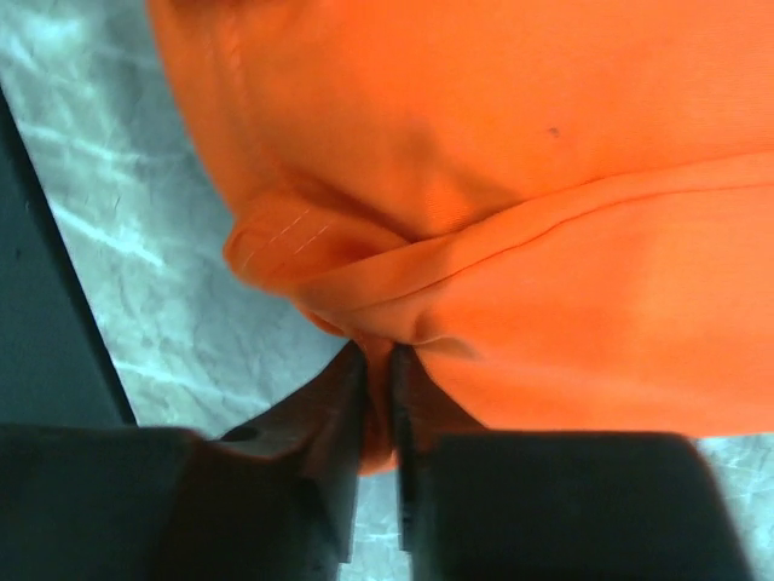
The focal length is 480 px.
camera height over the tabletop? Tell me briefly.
The lens's height over the tabletop is 12.4 centimeters.

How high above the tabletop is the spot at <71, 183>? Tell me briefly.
Measured up from the tabletop, the spot at <71, 183> is at 0.0 centimeters.

